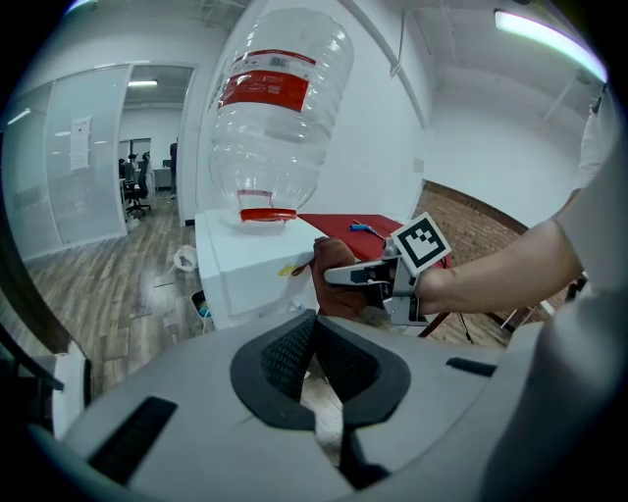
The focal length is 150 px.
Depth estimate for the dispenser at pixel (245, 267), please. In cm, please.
About 20.3 cm
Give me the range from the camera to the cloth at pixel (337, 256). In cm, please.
About 24.9 cm
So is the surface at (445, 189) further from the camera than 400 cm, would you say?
Nope
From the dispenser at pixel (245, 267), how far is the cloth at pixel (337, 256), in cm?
About 14.6 cm
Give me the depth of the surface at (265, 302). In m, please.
About 0.269 m
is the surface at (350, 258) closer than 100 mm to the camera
Nope
